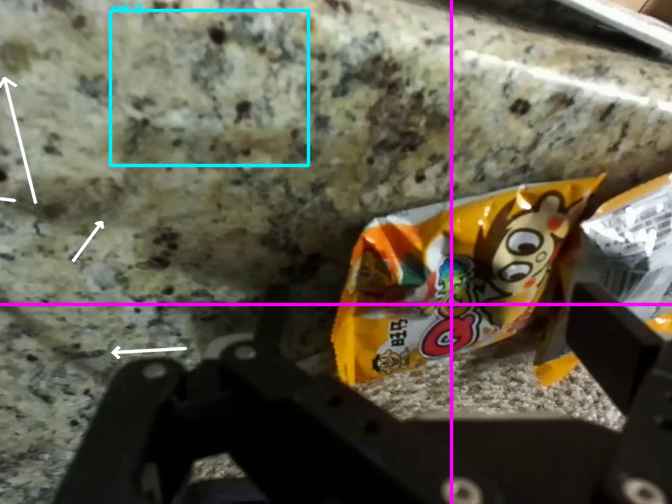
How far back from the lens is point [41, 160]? 136 mm or so.
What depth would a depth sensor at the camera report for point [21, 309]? It's about 165 mm away.
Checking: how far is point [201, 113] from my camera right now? Roughly 138 mm.
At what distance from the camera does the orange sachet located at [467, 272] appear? Around 175 mm.
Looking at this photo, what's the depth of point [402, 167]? The camera is 165 mm from point [402, 167].
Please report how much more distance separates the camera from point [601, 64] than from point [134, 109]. Point [601, 64] is 34 mm farther back.
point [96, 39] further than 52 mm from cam yes
